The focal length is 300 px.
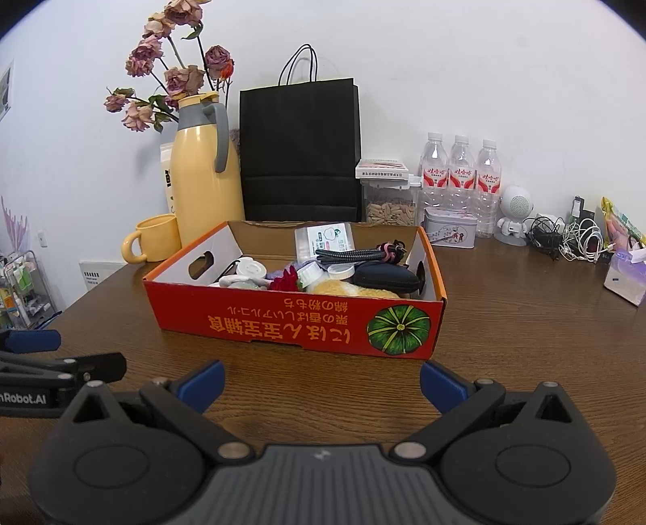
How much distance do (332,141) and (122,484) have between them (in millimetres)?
590

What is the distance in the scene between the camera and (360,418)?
0.227 meters

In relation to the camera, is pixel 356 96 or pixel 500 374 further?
pixel 356 96

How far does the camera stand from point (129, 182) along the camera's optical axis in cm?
78.8

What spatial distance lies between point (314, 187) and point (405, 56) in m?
0.377

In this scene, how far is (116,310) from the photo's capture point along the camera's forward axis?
0.382 m

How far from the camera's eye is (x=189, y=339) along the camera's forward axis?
0.321m

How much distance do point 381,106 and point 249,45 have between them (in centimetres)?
36.6

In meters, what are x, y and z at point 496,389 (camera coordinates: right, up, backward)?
(0.054, -0.031, -0.080)

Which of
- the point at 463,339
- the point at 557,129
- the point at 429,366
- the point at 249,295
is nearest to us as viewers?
the point at 429,366

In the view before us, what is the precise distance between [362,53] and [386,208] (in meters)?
0.375

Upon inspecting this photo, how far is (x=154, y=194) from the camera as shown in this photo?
2.593 ft

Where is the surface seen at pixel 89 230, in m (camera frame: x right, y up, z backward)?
(-0.945, 0.246, -0.924)

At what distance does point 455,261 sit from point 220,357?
41.1cm

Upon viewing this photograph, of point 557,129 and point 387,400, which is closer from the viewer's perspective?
point 387,400

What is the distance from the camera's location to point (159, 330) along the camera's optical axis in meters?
0.339

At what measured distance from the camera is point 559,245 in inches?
20.78

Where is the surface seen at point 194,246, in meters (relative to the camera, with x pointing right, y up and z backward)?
(-0.186, 0.065, -0.403)

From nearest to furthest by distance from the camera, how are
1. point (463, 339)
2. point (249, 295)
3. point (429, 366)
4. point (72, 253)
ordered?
point (429, 366)
point (249, 295)
point (463, 339)
point (72, 253)

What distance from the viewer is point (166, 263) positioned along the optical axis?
343 mm

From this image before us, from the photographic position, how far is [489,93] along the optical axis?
0.487 metres

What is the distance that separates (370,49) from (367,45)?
0.012 meters
